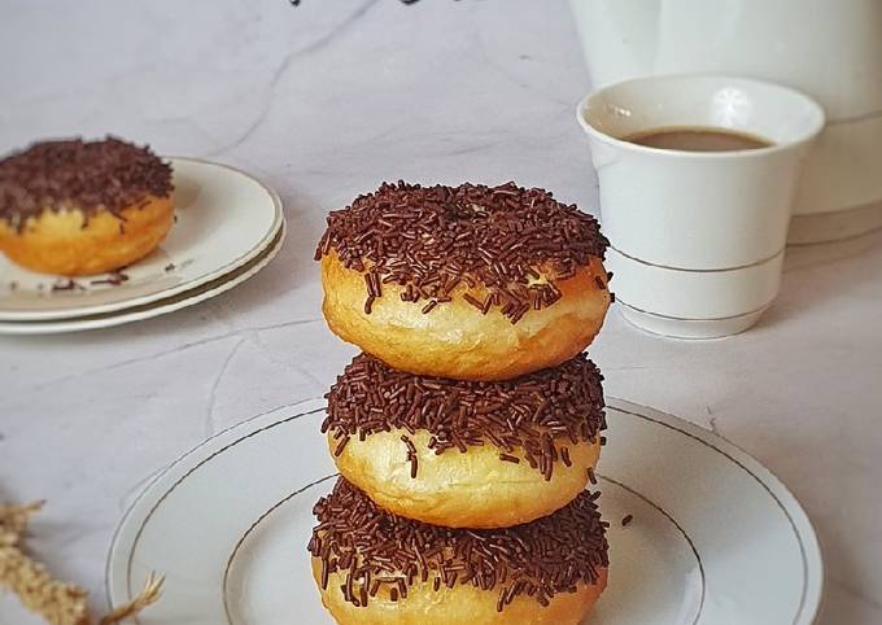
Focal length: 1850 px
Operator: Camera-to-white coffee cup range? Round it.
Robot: It's roughly 0.58 meters from the lens.
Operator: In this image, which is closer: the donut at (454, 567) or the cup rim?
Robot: The donut, it seems.
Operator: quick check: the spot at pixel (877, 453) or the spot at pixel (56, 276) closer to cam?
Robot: The spot at pixel (877, 453), it seems.
